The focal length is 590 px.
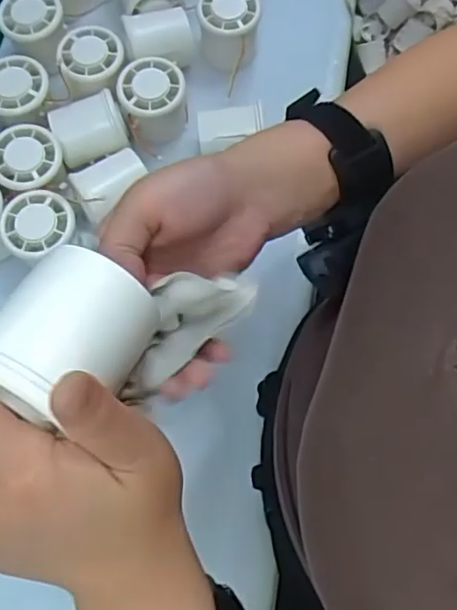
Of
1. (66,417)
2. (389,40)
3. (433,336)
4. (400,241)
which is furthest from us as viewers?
(389,40)

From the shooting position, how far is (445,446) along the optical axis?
0.571 ft

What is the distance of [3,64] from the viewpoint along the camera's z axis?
47.5 cm

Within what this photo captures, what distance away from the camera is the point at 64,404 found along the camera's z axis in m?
0.17

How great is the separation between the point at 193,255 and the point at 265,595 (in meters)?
0.28

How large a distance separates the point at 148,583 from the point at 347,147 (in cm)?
21.1

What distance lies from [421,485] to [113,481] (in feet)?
0.31

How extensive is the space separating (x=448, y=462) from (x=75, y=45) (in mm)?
448

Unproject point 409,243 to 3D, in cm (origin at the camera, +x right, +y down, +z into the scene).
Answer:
(6.7, -2.3, 21.6)

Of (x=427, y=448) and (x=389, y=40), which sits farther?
(x=389, y=40)

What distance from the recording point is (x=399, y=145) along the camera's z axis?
308 millimetres

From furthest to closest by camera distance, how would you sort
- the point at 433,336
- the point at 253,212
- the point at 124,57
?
1. the point at 124,57
2. the point at 253,212
3. the point at 433,336

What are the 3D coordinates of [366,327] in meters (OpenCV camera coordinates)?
(0.050, 0.008, 0.216)

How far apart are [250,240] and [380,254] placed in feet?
0.23

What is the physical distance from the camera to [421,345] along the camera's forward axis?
0.639 feet

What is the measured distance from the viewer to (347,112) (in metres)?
0.30

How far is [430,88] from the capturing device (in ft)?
1.01

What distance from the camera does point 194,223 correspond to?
0.25 meters

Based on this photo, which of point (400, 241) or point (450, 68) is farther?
point (450, 68)

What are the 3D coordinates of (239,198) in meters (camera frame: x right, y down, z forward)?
(0.005, -0.049, 0.264)

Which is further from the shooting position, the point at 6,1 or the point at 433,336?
the point at 6,1

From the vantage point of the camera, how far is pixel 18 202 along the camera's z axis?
448 mm

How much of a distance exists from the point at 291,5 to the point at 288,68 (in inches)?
2.52
